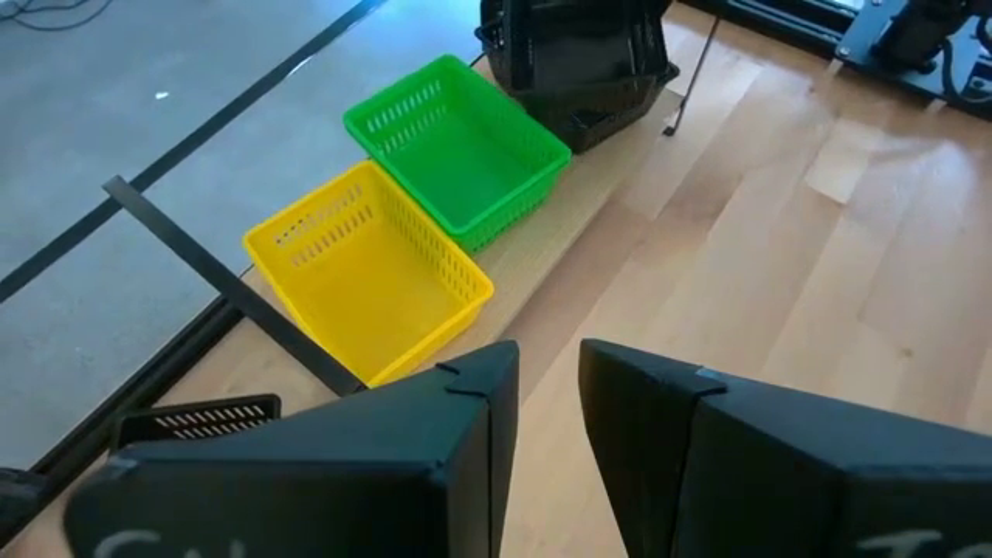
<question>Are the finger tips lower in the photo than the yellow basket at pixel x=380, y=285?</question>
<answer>Yes</answer>
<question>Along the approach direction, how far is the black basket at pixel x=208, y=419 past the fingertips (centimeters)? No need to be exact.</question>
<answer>Around 23 centimeters</answer>
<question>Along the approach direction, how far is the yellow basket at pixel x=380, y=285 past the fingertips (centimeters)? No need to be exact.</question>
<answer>Around 29 centimeters</answer>
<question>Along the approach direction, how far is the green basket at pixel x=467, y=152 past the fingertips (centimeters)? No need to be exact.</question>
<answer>Around 37 centimeters</answer>
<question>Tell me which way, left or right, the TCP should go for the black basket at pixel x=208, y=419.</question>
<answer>Left</answer>
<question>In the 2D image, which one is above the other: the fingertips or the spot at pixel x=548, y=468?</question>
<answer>The fingertips</answer>
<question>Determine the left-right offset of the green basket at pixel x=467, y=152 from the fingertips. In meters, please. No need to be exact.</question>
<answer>0.04 meters to the left</answer>
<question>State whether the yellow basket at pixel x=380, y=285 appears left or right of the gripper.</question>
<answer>Left</answer>
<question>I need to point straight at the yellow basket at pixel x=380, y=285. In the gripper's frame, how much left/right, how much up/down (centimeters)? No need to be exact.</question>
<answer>11 centimeters to the left and 9 centimeters down</answer>
